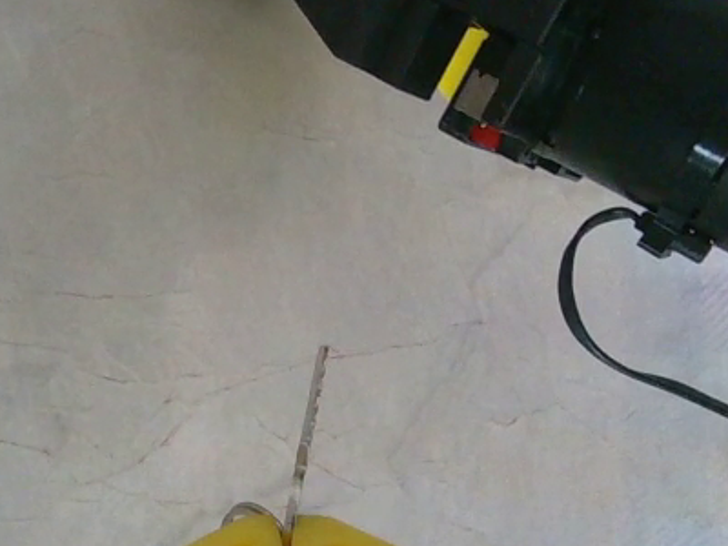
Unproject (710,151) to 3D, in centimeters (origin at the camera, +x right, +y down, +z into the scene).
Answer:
(6.9, -2.4, 15.2)

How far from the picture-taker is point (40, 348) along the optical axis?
0.580 feet

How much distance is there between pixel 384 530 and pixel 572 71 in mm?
184

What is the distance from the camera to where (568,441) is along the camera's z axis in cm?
39.2

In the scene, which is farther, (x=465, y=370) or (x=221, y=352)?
(x=465, y=370)

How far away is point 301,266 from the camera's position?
0.252 m

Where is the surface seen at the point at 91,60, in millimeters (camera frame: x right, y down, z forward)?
(-77, -60, 197)

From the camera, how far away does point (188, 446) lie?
0.209 m

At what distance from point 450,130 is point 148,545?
0.140m

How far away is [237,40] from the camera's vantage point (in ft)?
0.785

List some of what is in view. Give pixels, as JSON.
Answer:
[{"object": "key", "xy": [306, 428]}]

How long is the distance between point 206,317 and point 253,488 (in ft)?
0.189

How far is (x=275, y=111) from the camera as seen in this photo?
250mm

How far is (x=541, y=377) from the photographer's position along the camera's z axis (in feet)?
1.233

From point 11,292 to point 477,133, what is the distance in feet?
0.403

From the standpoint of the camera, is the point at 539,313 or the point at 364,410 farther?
the point at 539,313

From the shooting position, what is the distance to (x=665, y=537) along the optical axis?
480mm

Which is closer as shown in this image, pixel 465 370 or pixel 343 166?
pixel 343 166
